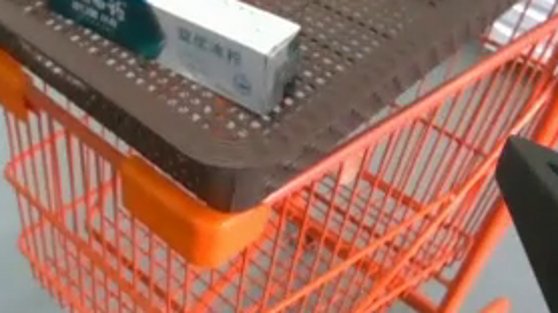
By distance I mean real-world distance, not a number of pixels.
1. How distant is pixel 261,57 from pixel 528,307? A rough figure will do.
117 centimetres
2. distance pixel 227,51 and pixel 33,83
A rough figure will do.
15 centimetres
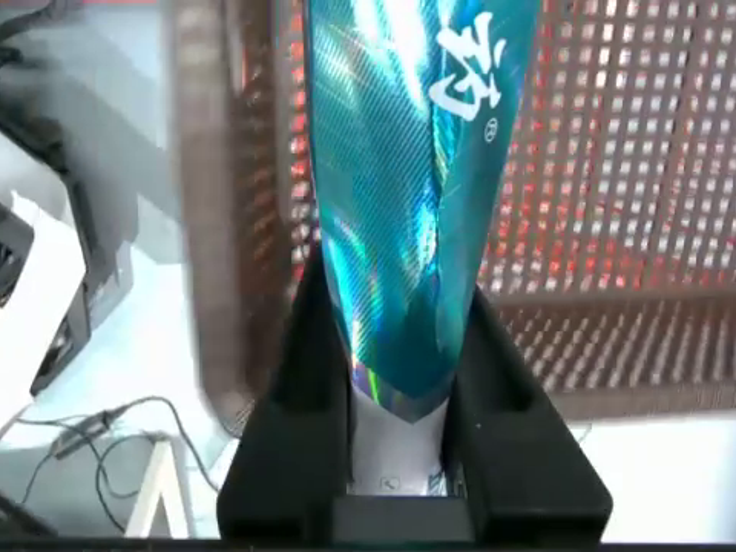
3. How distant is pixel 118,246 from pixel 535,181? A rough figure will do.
98 centimetres
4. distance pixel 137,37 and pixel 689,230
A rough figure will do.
96 centimetres
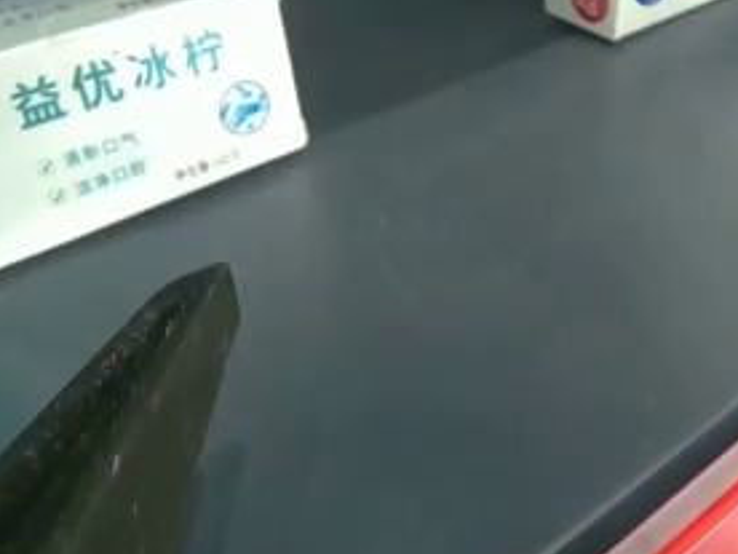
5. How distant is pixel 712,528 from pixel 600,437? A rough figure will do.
3 centimetres
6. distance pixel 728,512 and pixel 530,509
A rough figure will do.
4 centimetres
